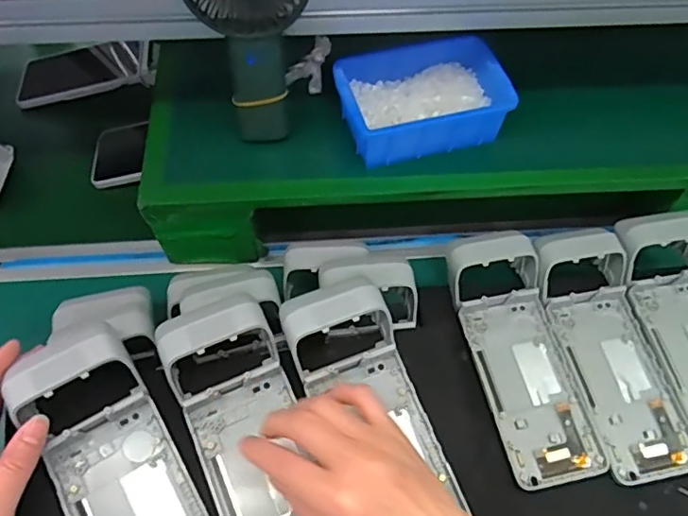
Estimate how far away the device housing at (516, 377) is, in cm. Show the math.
Opposite edges: (480, 235), (565, 482)
Physical size ~ 23.4 cm
Apparent size = sqrt((565 - 480)**2 + (482 - 235)**2) = 261 px
Focal length ~ 540 px
Depth = focal length * physical size / apparent size = 540 * 23.4 / 261 = 48.4 cm
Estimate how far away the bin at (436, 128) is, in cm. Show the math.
Opposite edges: (342, 116), (510, 80)
Physical size ~ 16.1 cm
Apparent size = sqrt((510 - 342)**2 + (116 - 80)**2) = 172 px
Depth = focal length * physical size / apparent size = 540 * 16.1 / 172 = 50.5 cm
